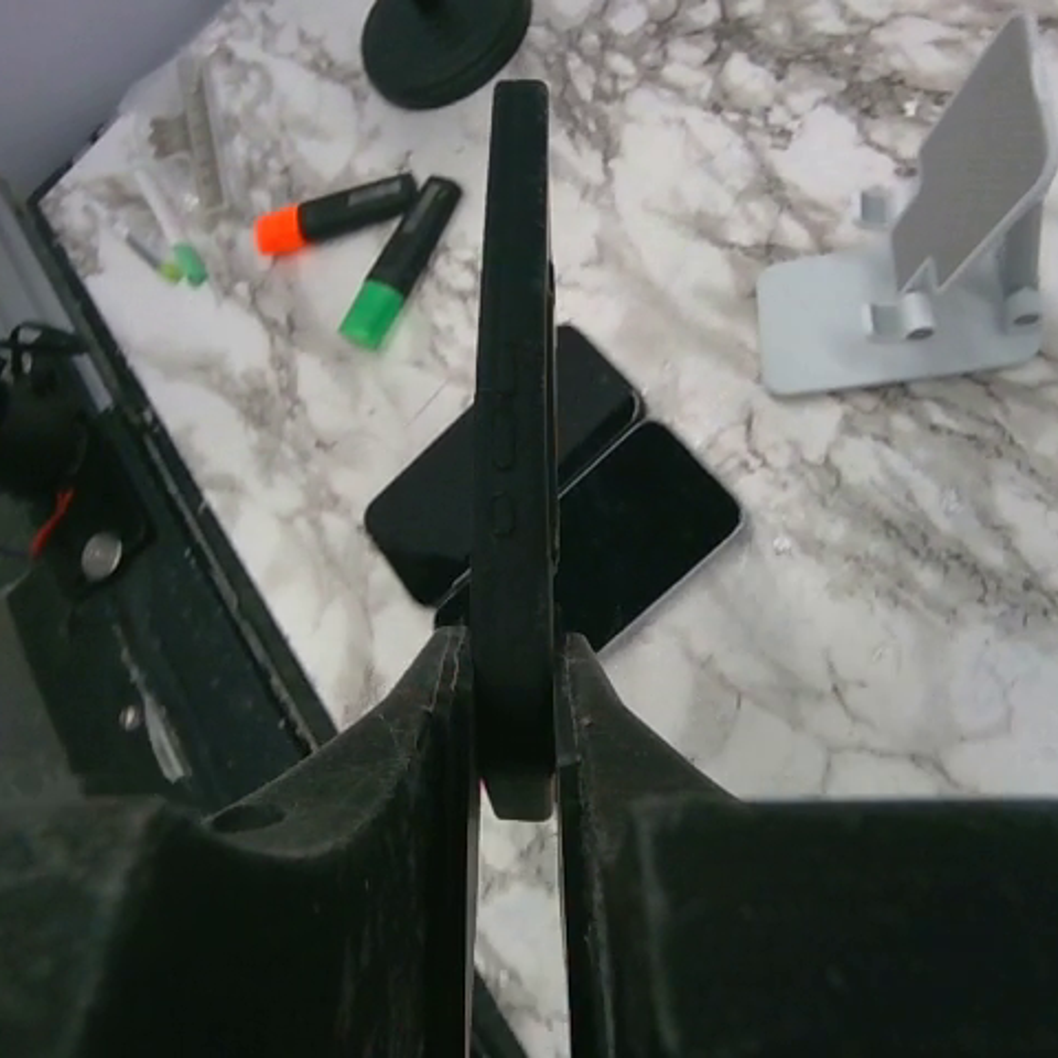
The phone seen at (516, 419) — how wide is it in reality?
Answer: 0.5 inches
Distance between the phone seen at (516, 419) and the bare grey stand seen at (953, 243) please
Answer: 8.7 inches
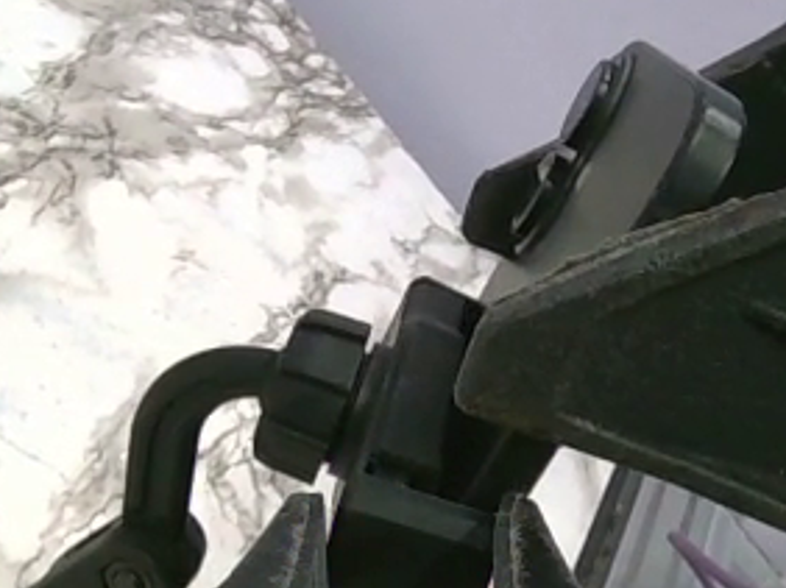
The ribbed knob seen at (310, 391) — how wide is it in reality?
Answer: 0.5 inches
